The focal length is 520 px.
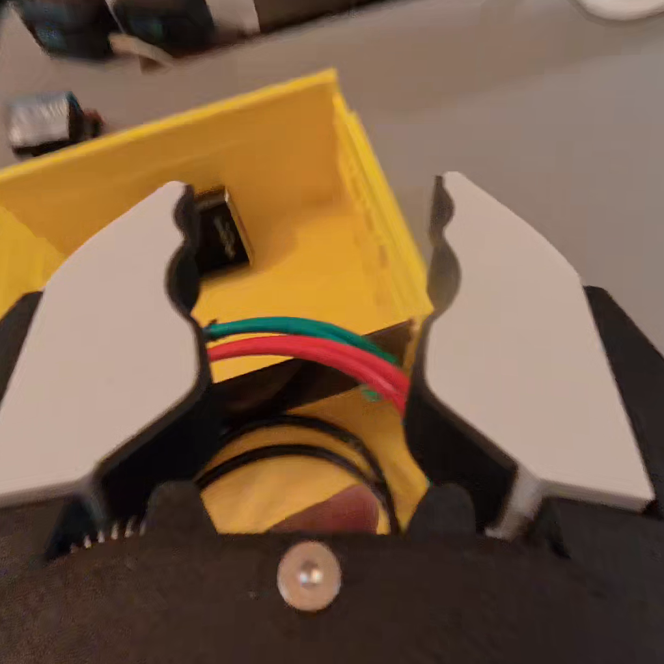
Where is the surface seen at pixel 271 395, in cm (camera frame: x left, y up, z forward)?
(3.1, -2.9, 28.4)

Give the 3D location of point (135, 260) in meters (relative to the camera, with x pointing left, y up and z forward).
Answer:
(0.036, 0.014, 0.095)

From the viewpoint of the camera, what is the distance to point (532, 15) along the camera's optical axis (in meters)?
0.399

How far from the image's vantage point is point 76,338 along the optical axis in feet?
0.269

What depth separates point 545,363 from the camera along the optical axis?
0.080 metres

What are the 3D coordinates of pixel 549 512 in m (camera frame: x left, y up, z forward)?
(-0.024, -0.019, 0.065)

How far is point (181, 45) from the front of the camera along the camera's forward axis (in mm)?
436

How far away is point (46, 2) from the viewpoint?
1.342 feet

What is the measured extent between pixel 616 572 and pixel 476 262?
0.051 metres

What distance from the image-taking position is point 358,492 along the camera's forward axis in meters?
0.287

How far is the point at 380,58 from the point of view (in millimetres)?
404

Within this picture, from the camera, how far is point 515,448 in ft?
0.231

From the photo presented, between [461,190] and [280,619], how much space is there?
3.52 inches

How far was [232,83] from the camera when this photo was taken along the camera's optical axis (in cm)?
41.6
